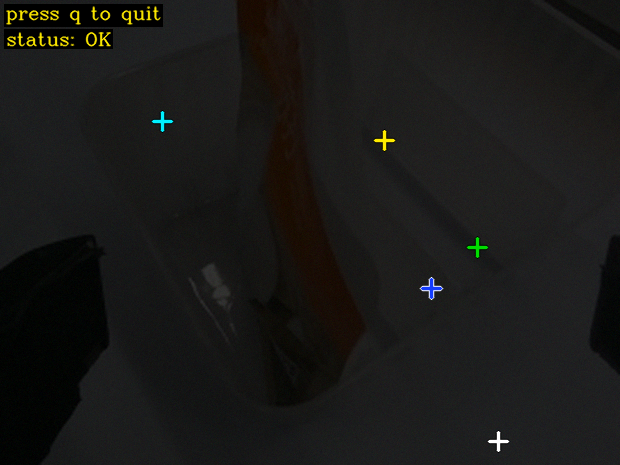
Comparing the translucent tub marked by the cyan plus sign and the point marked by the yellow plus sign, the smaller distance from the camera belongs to the translucent tub marked by the cyan plus sign.
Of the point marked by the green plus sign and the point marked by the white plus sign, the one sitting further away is the point marked by the green plus sign.
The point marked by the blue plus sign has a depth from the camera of 26.3 cm.
